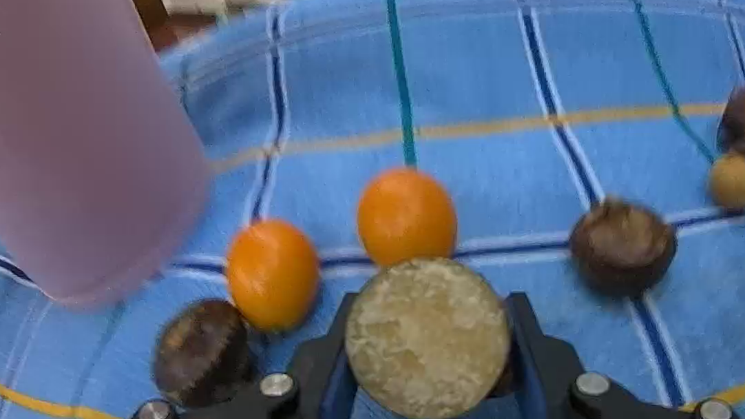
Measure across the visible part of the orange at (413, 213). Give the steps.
Physical size ≈ 3.5 cm
Edge pixels: (357, 222), (453, 207)
Apparent size = √((453 − 357)² + (222 − 207)²) = 97 px
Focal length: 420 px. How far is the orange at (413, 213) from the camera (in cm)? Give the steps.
Distance = focal length × physical size / apparent size = 420 × 3.5 / 97 = 15.2 cm
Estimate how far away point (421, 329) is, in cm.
8.9
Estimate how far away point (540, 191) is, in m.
0.183
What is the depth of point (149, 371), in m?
0.132
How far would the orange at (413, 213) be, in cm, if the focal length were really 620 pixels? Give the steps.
Distance = focal length × physical size / apparent size = 620 × 3.5 / 97 = 22.4 cm
